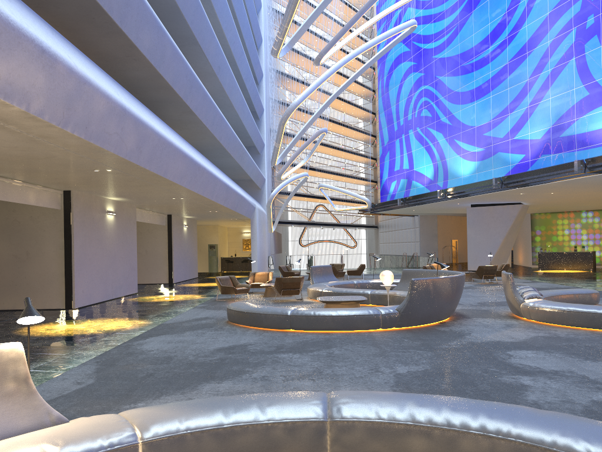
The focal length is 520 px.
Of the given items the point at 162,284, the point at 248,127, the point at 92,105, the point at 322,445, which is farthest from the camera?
the point at 248,127

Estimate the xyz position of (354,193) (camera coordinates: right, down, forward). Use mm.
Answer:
(3872, -3588, 37505)

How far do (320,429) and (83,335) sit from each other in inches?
309

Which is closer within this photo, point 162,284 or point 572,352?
point 572,352

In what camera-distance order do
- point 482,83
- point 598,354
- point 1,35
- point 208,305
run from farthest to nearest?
point 482,83 > point 208,305 > point 598,354 > point 1,35

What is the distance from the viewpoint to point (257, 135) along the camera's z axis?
3415 centimetres

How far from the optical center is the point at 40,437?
11.1ft

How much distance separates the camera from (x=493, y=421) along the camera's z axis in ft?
11.7

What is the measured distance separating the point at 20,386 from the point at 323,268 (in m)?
15.2

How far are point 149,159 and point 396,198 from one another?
93.3ft

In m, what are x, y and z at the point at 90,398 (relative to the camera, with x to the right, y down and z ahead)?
(-2.33, 1.71, 5.77)

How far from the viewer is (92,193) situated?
52.8ft

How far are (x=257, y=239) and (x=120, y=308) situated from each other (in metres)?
16.9

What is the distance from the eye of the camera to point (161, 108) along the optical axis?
18.7 metres

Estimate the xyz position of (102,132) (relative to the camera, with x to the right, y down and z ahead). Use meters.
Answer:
(-3.40, -1.90, 8.94)

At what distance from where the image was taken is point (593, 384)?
233 inches

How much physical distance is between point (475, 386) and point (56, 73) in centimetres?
664

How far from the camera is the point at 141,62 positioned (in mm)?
14115

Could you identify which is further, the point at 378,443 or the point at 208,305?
the point at 208,305

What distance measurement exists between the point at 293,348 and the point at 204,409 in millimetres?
4585

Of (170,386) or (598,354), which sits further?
(598,354)

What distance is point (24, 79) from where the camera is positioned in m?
6.43

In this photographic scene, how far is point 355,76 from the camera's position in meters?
26.7
